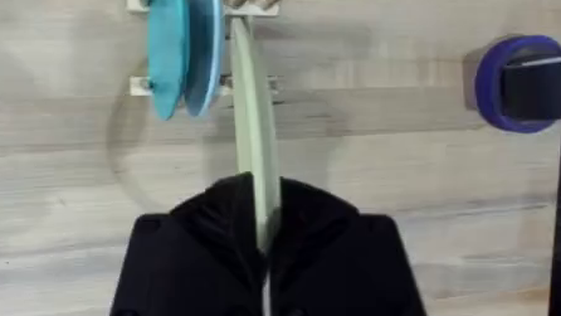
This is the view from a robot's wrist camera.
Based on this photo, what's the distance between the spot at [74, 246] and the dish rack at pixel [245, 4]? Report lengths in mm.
That's roughly 257 mm.
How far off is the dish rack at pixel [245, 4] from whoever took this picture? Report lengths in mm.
Roughly 389 mm.
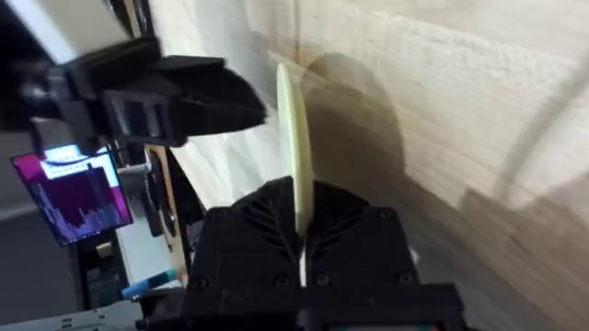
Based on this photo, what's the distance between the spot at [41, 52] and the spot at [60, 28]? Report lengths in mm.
That's roughly 48 mm.
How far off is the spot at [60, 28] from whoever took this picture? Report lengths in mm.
Roughly 217 mm.
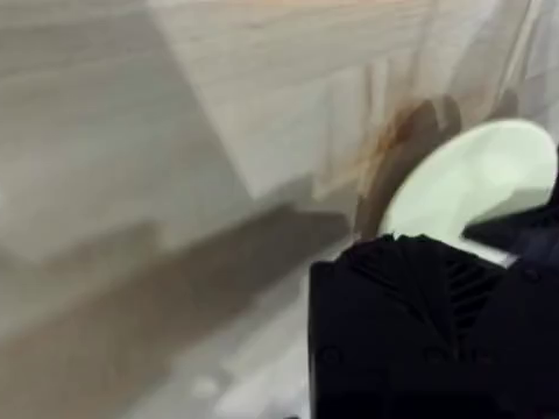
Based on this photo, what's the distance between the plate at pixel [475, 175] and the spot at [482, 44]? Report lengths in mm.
That's roughly 85 mm.
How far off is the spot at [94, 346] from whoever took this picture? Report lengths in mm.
Roughly 131 mm.
